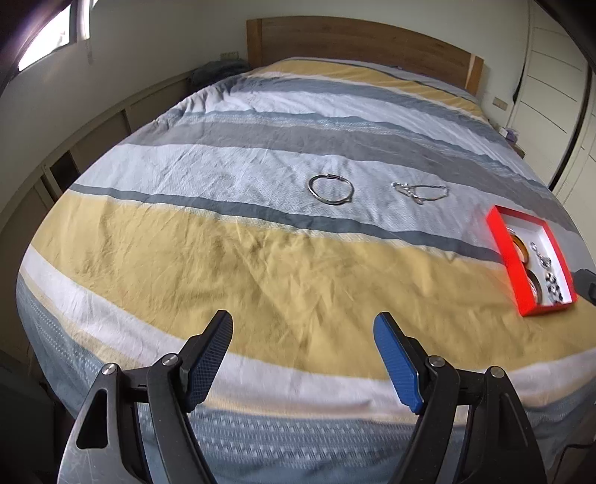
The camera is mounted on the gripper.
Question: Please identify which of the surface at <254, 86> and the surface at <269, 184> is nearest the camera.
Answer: The surface at <269, 184>

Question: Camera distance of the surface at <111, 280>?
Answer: Approx. 225 mm

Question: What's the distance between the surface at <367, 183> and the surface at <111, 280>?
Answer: Approx. 413 mm

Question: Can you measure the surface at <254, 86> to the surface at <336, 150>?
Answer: Approx. 827 mm

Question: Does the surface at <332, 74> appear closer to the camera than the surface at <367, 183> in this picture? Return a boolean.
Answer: False

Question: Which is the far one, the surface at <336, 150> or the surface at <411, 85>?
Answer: The surface at <411, 85>

